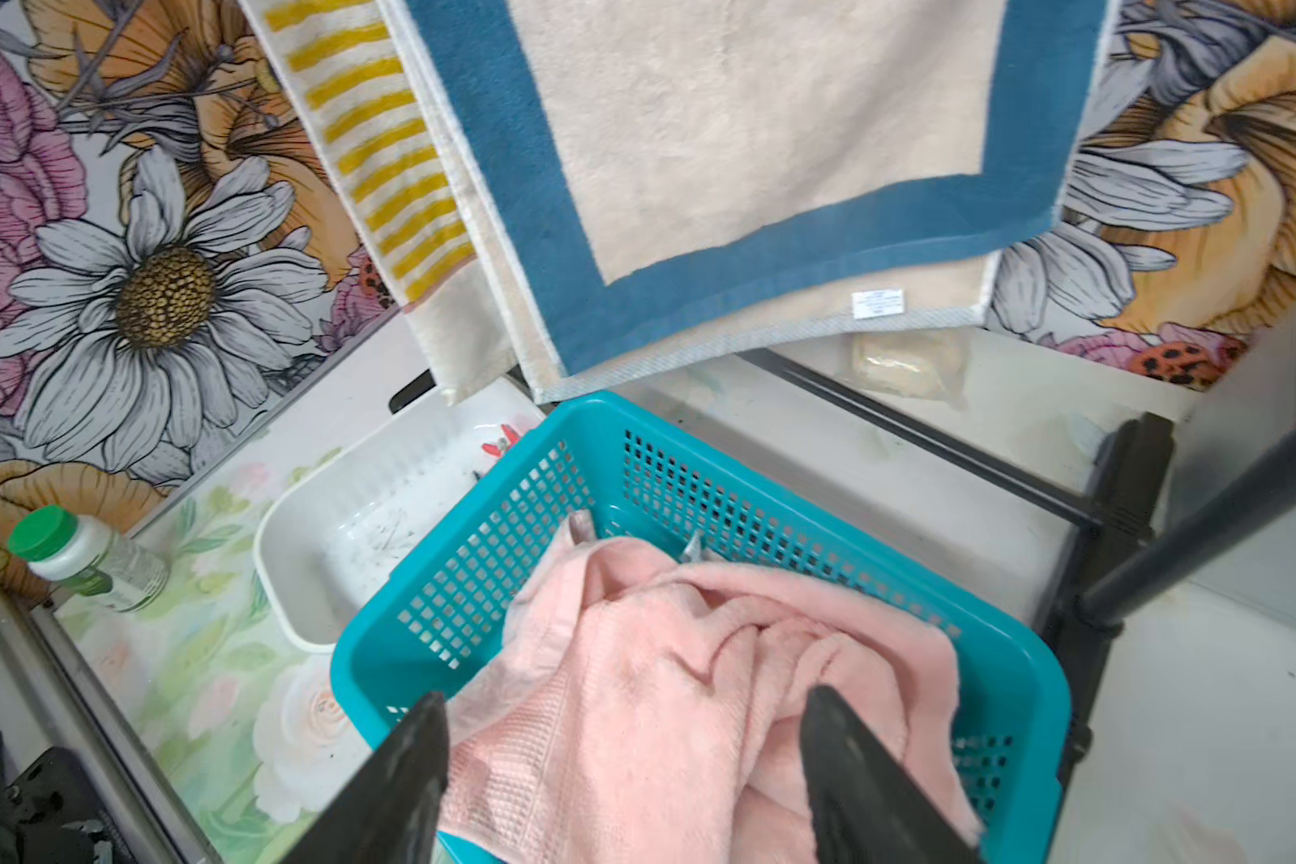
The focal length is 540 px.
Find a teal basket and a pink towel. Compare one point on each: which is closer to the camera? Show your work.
Teal basket: pixel (602, 460), depth ≈ 45.3 cm
Pink towel: pixel (624, 730), depth ≈ 30.8 cm
Comparison: 30.8 < 45.3
Closer: pink towel
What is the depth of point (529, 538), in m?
0.43
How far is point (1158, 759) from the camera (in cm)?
34.1
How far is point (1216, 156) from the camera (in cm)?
39.9
